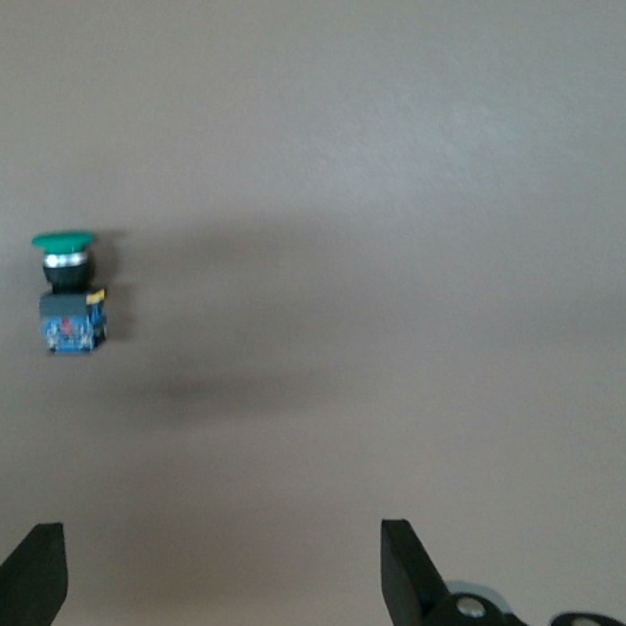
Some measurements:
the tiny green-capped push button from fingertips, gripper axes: 115 millimetres left, 98 millimetres up, 192 millimetres forward
